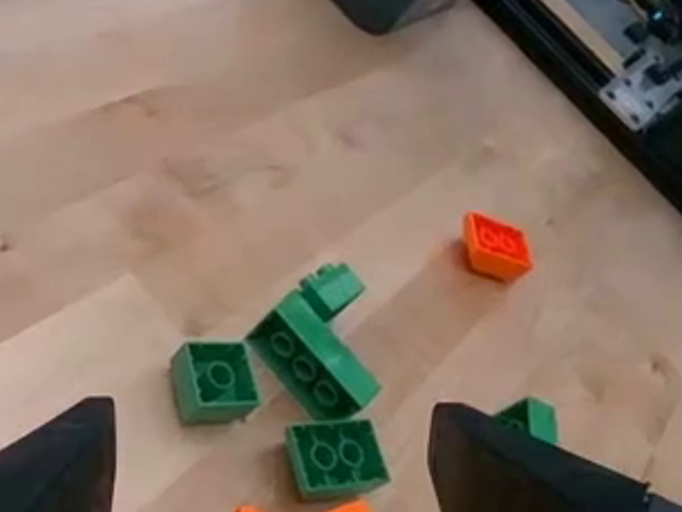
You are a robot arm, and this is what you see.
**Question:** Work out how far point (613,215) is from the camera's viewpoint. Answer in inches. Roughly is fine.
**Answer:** Its depth is about 27 in.

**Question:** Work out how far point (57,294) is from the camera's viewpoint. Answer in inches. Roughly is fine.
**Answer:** Its depth is about 13 in.

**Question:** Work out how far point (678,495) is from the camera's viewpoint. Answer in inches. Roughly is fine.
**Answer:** Its depth is about 20 in.

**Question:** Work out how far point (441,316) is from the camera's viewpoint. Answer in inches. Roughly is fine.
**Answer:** Its depth is about 19 in.

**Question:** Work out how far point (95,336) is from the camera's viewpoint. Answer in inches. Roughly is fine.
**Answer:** Its depth is about 13 in.

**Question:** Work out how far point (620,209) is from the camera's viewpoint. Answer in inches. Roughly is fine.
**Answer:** Its depth is about 27 in.

